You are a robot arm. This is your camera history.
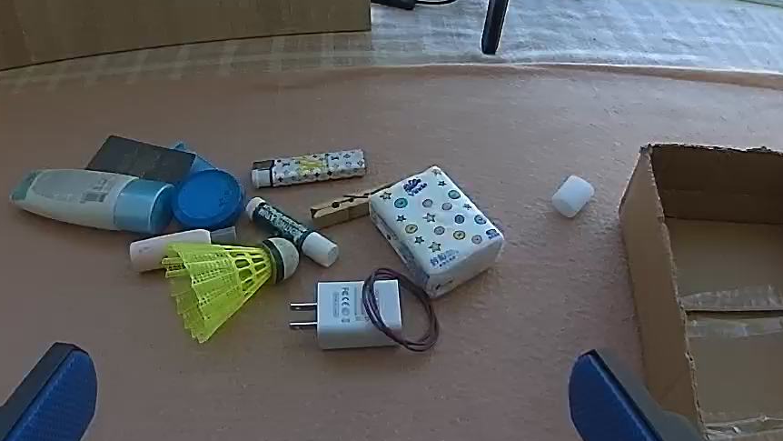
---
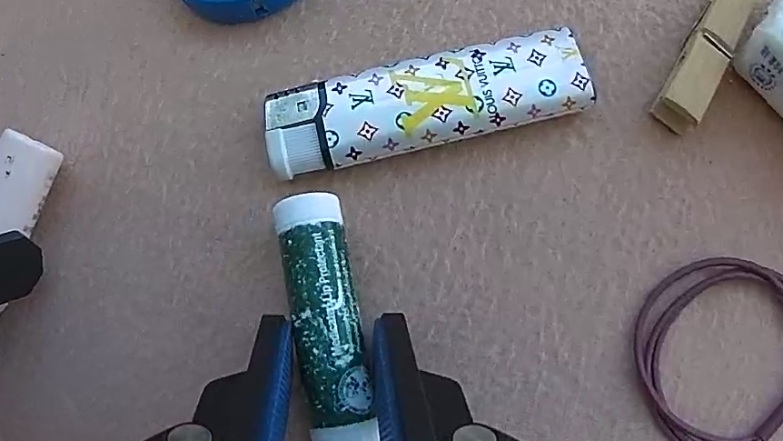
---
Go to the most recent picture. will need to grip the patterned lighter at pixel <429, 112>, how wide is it 0.022 metres
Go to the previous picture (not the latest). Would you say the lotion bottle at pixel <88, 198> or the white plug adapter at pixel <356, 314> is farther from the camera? the lotion bottle
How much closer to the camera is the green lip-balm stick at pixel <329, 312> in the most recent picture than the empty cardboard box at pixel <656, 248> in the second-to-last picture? 0.157 metres
